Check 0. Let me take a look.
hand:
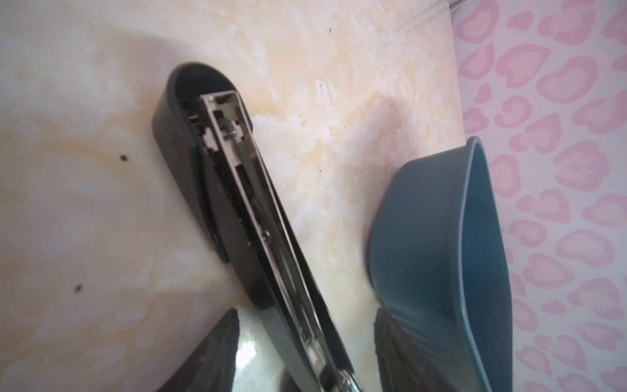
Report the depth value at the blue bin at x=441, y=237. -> 13 centimetres.
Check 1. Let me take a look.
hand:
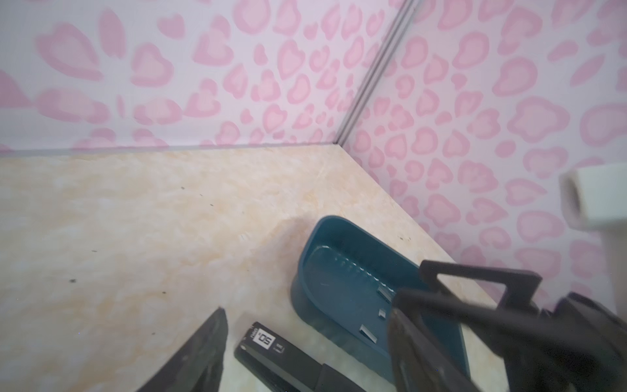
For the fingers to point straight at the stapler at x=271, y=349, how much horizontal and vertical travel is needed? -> Left by 3 centimetres / down by 15 centimetres.
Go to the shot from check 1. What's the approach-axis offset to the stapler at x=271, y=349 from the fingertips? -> 8 centimetres.
